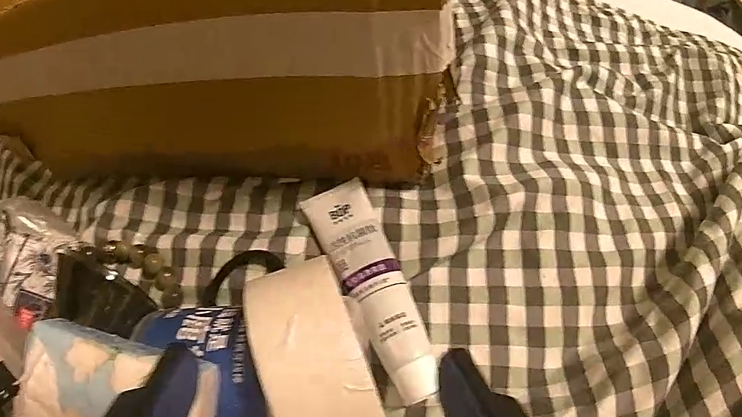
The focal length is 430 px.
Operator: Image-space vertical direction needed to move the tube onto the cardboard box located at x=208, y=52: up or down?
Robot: Up
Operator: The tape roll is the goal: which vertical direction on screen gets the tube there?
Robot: Down
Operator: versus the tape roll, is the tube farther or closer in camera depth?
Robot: Farther
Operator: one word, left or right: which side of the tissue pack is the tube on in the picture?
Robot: Right
